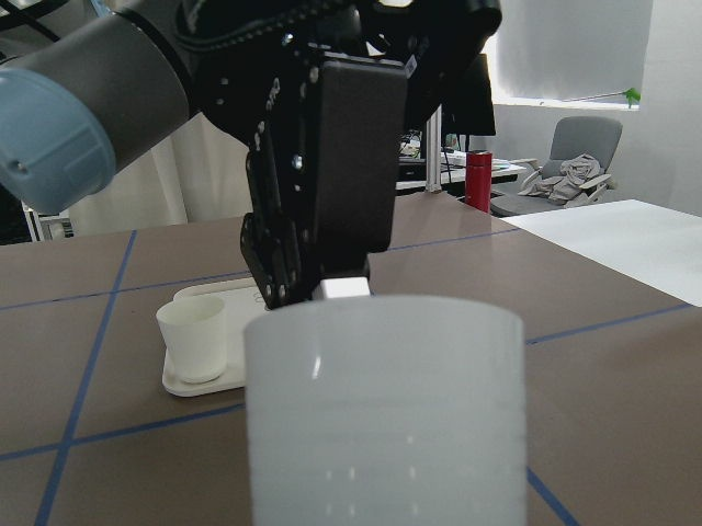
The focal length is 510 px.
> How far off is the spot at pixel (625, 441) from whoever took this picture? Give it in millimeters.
464 millimeters or so.
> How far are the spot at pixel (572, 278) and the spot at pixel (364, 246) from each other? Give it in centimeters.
Somewhere around 70.0 centimeters.
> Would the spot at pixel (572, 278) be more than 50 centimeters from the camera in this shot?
yes
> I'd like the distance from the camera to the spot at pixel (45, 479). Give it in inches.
Its depth is about 18.0 inches.
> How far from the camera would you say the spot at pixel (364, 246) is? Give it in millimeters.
Roughly 209 millimeters.
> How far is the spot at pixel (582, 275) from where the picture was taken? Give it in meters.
Estimated at 0.823 meters.
